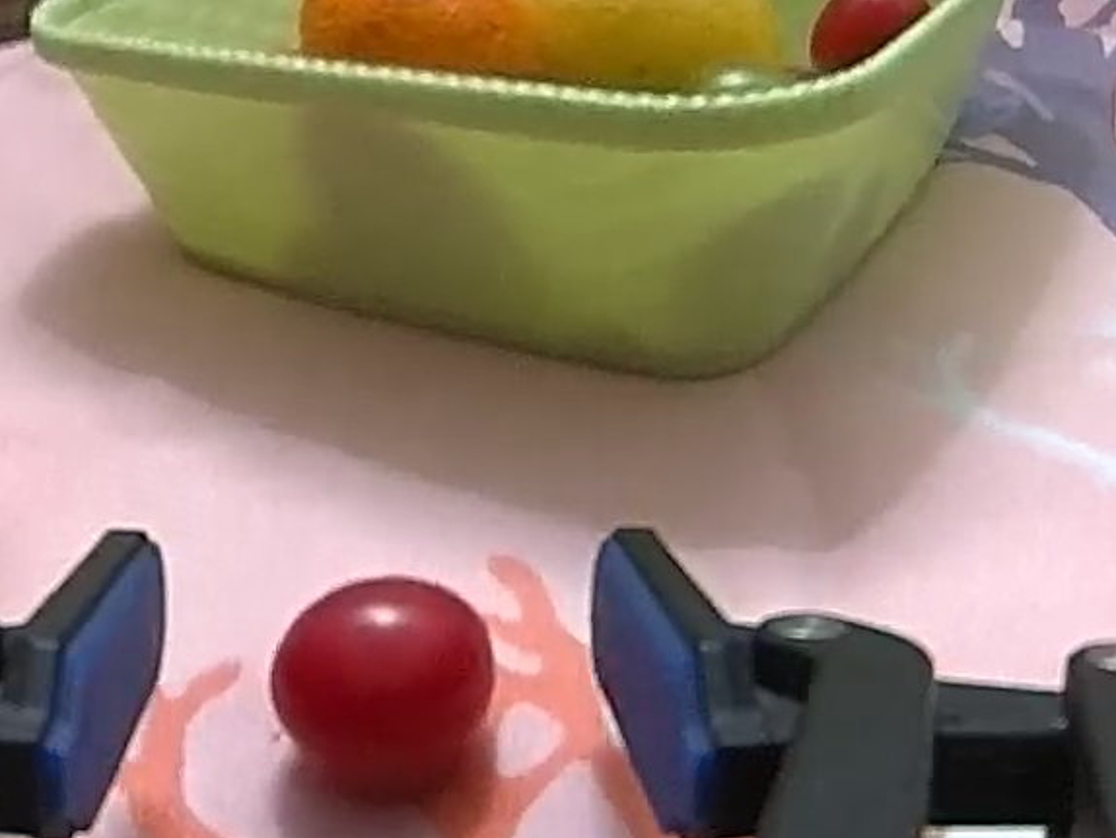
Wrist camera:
**Question:** Given that the small red fruit located at (382, 687) won't move, must the light green basket located at (562, 259) go left or right to reach it?
**Answer:** Left.

**Question:** is the small red fruit located at (382, 687) narrow enough for a gripper opening of 4 centimetres? Answer yes or no.
**Answer:** Yes.

**Question:** I need the image direction: is the light green basket located at (562, 259) up or down from the small red fruit located at (382, 687) in this shot?
**Answer:** Up.

**Question:** If the robot picked up the small red fruit located at (382, 687) and carried it to the light green basket located at (562, 259), would that object end up farther from the camera or closer to it than where it started?
**Answer:** Farther.

